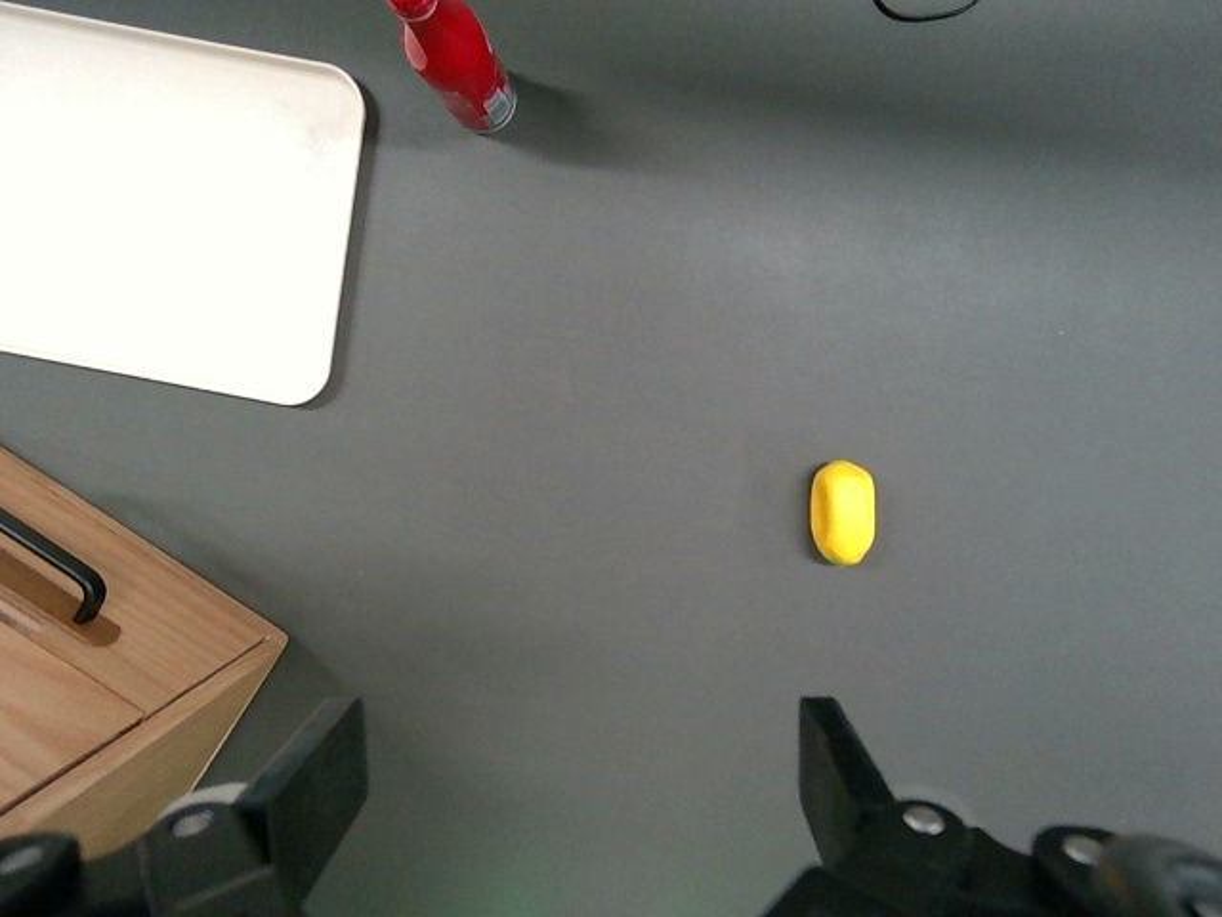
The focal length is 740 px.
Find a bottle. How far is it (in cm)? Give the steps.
Position in the image: (455, 62)
Edges: (422, 76), (488, 41)
Size in the image = √((488 − 422)² + (76 − 41)²) = 75 px
Physical size ≈ 4.8 cm
Distance = focal length × physical size / size in the image = 740 × 4.8 / 75 = 47.4 cm
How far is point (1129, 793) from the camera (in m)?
0.621
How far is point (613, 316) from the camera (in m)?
0.581
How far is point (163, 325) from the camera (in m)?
0.588
